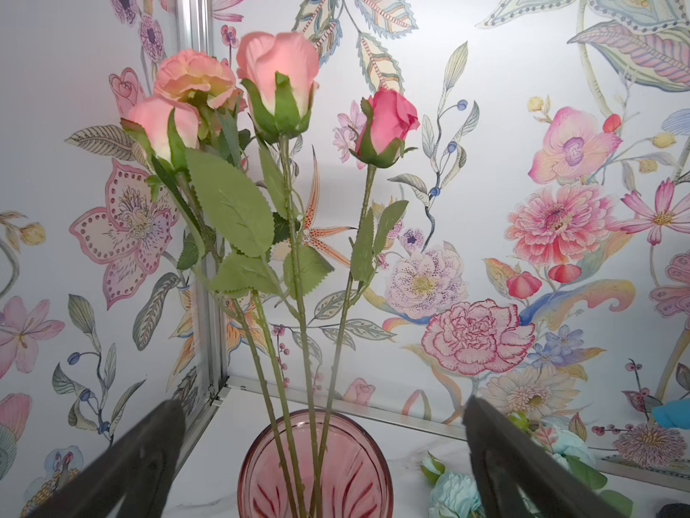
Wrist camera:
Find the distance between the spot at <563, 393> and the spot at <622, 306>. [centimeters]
Approximately 15.0 cm
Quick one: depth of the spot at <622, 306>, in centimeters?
Approximately 43.0 cm
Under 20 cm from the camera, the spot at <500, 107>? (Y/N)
N
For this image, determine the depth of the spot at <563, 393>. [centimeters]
Approximately 48.2 cm
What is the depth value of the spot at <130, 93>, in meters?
Approximately 0.302 m
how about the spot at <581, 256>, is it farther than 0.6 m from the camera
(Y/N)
N
